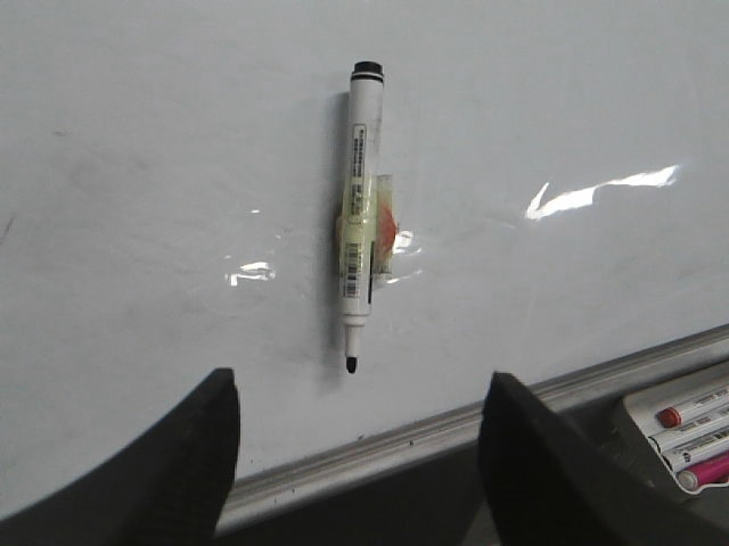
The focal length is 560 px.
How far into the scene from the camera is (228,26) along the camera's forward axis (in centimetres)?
25.8

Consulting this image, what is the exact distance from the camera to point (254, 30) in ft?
0.858

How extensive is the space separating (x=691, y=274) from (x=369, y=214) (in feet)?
0.718

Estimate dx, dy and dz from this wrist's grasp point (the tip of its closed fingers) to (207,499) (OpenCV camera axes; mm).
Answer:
(-24, 7, -27)

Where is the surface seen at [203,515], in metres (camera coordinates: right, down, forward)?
(-0.025, 0.041, 0.087)

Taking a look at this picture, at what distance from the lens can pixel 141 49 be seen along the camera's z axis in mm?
246

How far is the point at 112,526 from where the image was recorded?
6.1 cm

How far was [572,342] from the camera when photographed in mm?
319

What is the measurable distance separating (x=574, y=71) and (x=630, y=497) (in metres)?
0.289

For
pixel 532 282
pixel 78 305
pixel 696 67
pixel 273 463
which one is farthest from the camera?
pixel 696 67

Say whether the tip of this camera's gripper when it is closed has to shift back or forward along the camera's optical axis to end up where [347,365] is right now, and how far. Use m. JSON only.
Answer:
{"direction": "forward", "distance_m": 0.145}

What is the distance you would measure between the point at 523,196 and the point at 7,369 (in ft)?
0.840

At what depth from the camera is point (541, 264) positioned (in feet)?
1.023

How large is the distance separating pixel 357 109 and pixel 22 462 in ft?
0.672

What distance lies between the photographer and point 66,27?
0.777 feet

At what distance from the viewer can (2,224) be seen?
229mm

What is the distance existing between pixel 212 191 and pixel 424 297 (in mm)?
117

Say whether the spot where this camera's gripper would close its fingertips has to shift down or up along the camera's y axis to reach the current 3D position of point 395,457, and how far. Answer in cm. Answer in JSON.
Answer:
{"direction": "down", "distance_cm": 7.0}

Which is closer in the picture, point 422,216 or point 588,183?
point 422,216

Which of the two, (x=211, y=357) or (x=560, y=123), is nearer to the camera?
(x=211, y=357)

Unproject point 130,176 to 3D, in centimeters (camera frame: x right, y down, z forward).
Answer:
(-10.2, -3.2, 24.5)

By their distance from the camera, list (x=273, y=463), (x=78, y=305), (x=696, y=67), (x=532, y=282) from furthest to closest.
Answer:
(x=696, y=67) > (x=532, y=282) > (x=273, y=463) > (x=78, y=305)

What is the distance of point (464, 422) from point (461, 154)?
0.141 metres

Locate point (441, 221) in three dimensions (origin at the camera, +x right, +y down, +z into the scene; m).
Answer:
(0.040, -0.015, 0.292)

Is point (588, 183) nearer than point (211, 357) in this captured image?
No

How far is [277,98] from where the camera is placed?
10.45 inches

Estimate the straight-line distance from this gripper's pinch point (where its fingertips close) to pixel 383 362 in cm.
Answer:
16.8
